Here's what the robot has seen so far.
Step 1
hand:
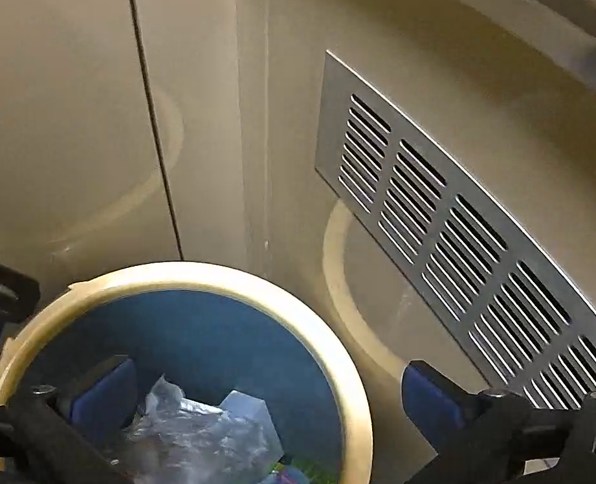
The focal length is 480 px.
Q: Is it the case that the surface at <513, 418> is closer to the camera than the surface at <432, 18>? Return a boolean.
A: True
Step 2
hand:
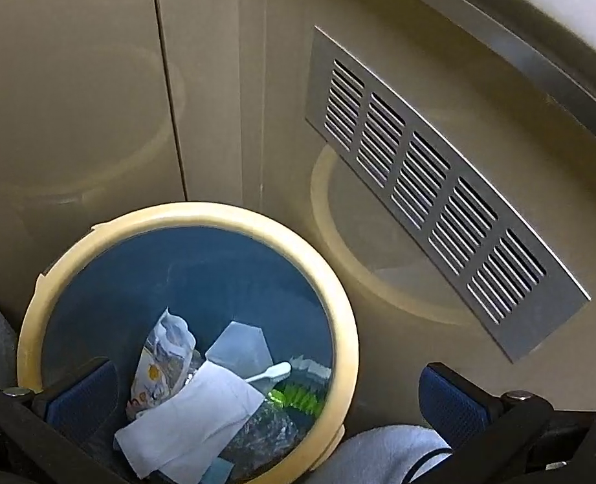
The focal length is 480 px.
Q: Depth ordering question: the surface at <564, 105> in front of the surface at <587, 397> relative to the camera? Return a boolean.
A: True
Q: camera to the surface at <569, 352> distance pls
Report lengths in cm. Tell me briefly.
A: 23.2 centimetres.
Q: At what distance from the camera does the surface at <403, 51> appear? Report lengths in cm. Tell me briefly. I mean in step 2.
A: Close to 25.0 centimetres.
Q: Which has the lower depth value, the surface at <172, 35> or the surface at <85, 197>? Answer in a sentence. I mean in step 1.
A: It looks like the surface at <172, 35> is nearer.
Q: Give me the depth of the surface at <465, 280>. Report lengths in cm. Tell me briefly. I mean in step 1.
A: Estimated at 22.4 centimetres.
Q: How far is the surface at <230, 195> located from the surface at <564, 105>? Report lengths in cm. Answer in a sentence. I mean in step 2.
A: That's roughly 44.5 centimetres.
